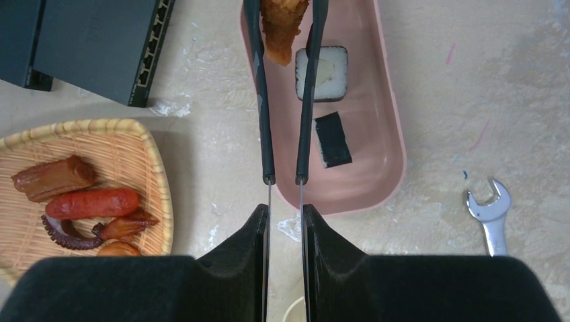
- From this photo, how wide is the red sausage at [101, 202], in metres? Just the number.
= 0.024
- Estimate the real-world distance between the red sausage at [101, 202] and the silver wrench at [489, 212]. Give it in metres. Just the number.
= 0.338
